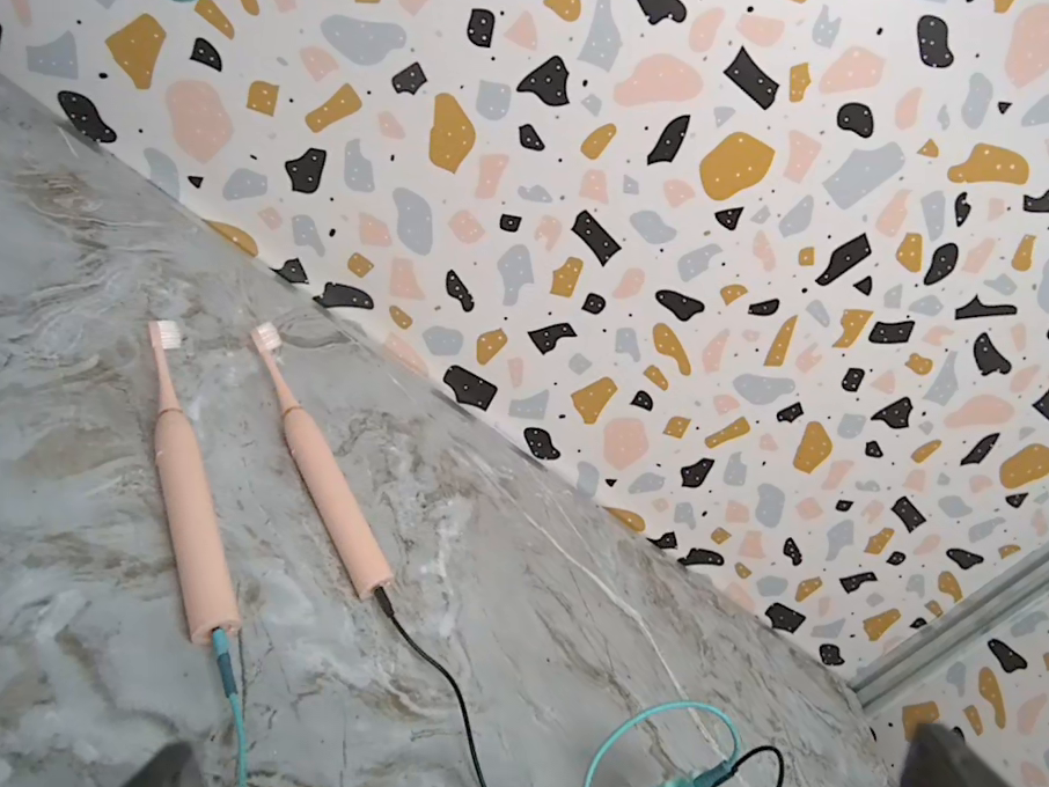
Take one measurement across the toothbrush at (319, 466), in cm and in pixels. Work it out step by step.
True size ≈ 20.5 cm
Opposite edges: (254, 330), (378, 590)
Size in the image = √((378 - 254)² + (590 - 330)²) = 288 px
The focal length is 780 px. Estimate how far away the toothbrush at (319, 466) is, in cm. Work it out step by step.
Depth = focal length · true size / size in the image = 780 · 20.5 / 288 = 55.5 cm
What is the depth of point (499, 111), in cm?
66.1
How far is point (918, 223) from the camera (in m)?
0.739
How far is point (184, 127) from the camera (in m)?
0.648
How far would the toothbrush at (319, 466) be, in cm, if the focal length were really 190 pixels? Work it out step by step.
Depth = focal length · true size / size in the image = 190 · 20.5 / 288 = 13.5 cm
